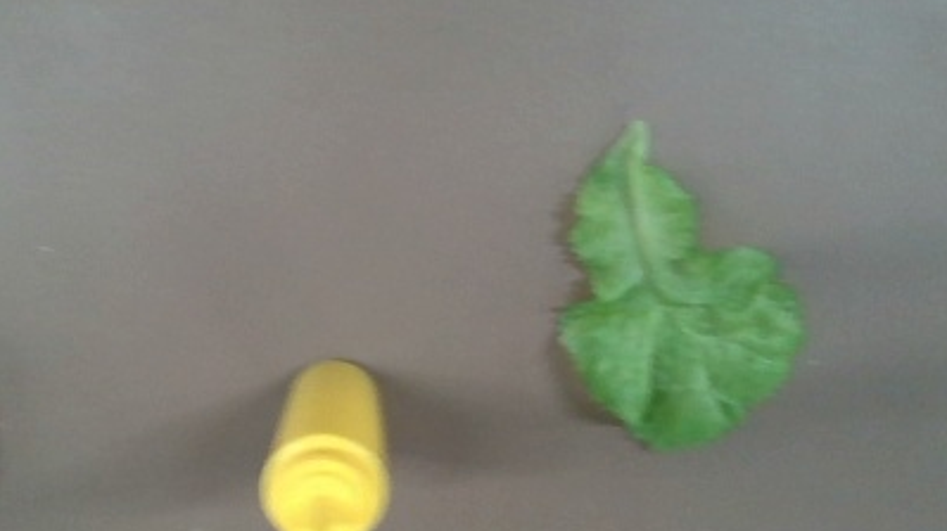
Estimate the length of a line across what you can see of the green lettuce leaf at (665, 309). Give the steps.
Real span ~ 14.3 cm
Opposite edges: (575, 214), (755, 403)
Span in pixels = sqrt((755 - 575)**2 + (403 - 214)**2) = 261 px
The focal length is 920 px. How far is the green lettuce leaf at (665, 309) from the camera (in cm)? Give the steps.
Distance from the camera = focal length * real span / span in pixels = 920 * 14.3 / 261 = 50.4 cm
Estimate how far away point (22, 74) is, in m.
0.469
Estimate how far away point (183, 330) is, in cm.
49.6
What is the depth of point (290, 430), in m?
0.393
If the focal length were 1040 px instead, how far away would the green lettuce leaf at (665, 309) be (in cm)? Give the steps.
Distance from the camera = focal length * real span / span in pixels = 1040 * 14.3 / 261 = 57.0 cm
